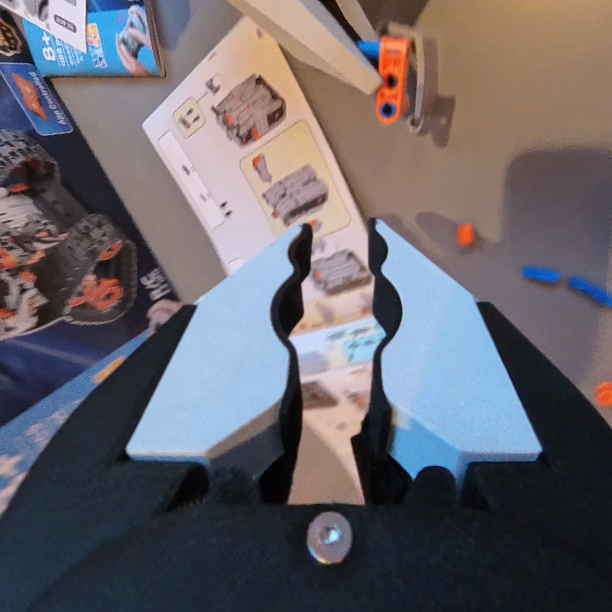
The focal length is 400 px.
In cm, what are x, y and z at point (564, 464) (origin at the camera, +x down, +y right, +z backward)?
(2.4, 4.1, -6.1)

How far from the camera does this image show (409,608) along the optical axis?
0.156 ft

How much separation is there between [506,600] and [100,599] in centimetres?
4.6

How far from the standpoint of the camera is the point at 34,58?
0.954 ft

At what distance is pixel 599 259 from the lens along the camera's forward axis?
0.172 m

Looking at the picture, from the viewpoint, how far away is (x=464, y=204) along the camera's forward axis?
0.628 ft

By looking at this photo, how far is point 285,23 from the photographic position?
0.333ft

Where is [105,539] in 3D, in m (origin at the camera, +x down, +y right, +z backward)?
(0.031, -0.026, -0.060)

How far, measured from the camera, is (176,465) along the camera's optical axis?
2.69 inches

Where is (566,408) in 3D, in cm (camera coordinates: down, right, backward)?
(1.8, 4.7, -6.9)

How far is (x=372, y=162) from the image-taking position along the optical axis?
205 mm

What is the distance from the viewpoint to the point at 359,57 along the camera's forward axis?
10.6 cm

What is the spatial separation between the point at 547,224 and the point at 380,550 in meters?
0.177

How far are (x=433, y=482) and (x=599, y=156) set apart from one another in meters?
0.166

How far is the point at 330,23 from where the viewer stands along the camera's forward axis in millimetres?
104
